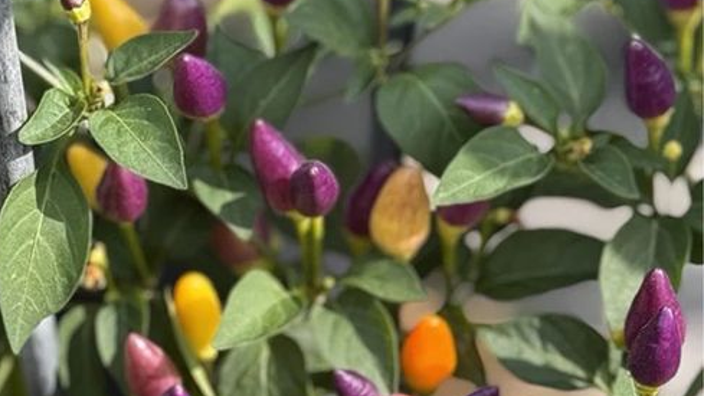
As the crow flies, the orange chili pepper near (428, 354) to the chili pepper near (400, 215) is 3.4 cm.
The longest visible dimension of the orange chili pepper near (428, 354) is 1.9 cm.
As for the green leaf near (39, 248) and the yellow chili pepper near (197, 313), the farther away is the yellow chili pepper.
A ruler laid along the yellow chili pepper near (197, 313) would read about 2.1 cm.
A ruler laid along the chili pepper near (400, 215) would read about 2.2 cm.
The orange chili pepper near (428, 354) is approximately 1.3 cm in width.
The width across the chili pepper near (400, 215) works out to 1.4 cm.
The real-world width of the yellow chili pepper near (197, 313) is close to 1.1 cm.
